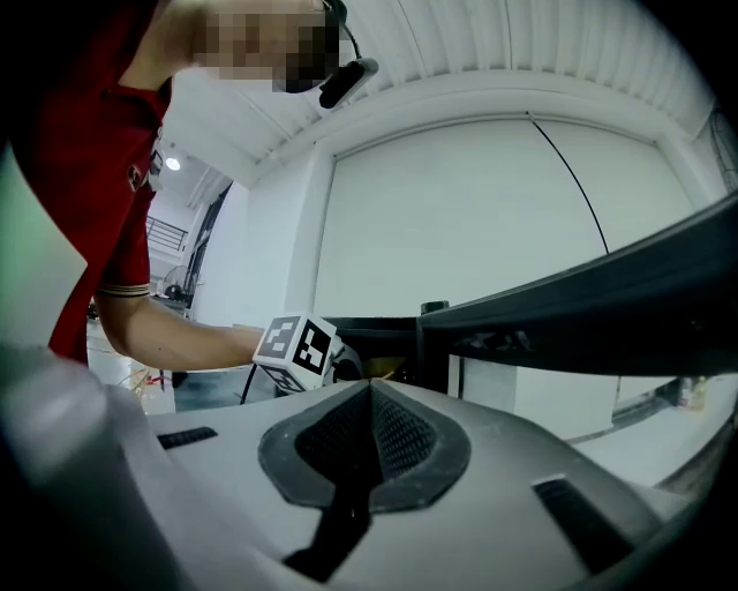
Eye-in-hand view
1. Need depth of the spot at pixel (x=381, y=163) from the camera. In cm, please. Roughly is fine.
128 cm
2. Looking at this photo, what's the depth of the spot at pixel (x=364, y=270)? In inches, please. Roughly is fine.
43 in
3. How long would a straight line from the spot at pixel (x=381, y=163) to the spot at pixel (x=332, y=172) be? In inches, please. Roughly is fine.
21 in
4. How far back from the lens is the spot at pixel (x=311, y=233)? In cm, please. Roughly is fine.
127 cm
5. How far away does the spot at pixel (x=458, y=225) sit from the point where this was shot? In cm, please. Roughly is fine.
91 cm
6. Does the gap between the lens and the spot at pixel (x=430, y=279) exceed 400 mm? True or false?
true
